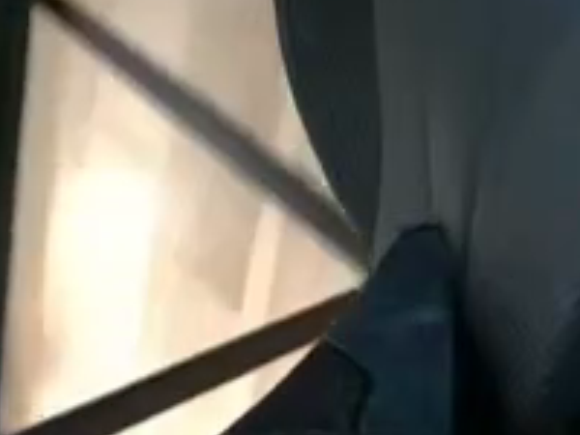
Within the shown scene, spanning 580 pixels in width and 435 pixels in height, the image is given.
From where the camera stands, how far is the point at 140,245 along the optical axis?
325mm

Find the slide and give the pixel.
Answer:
(514, 163)

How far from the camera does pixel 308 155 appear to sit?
251mm

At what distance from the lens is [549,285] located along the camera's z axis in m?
0.077

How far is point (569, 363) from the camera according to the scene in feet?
0.230

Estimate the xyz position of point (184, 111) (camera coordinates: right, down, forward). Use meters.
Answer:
(-0.032, -0.033, 0.292)

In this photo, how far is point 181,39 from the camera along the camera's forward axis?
11.24 inches

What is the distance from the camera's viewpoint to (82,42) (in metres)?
0.333

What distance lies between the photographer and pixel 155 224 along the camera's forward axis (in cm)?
31.6

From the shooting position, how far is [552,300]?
0.076 m
